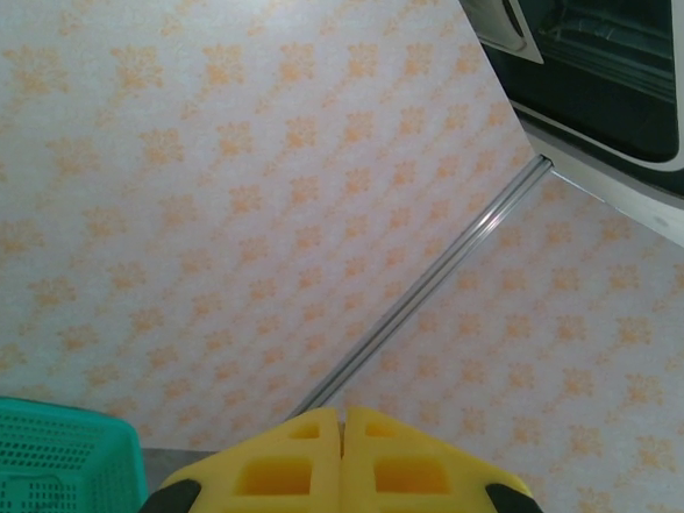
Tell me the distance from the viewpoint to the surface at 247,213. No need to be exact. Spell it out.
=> sixty-eight centimetres
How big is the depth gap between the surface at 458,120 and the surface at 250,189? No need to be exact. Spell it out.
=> thirteen centimetres
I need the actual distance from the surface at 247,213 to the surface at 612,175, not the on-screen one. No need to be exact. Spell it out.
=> two hundred fifty-five centimetres
